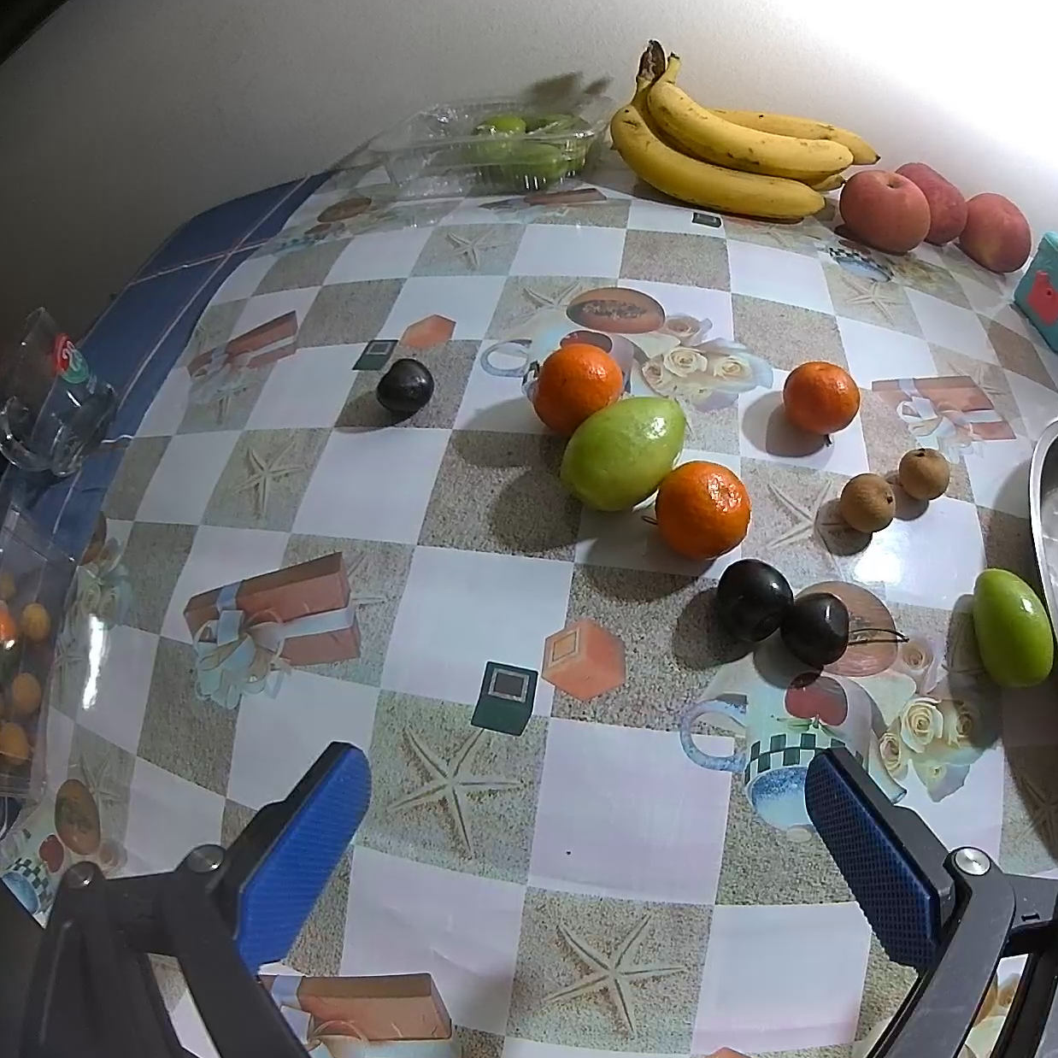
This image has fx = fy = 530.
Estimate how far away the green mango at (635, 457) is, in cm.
19.7
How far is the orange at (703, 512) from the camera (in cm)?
19.7
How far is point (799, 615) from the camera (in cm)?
18.0
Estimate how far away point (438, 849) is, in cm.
16.7
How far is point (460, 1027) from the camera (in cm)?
14.0
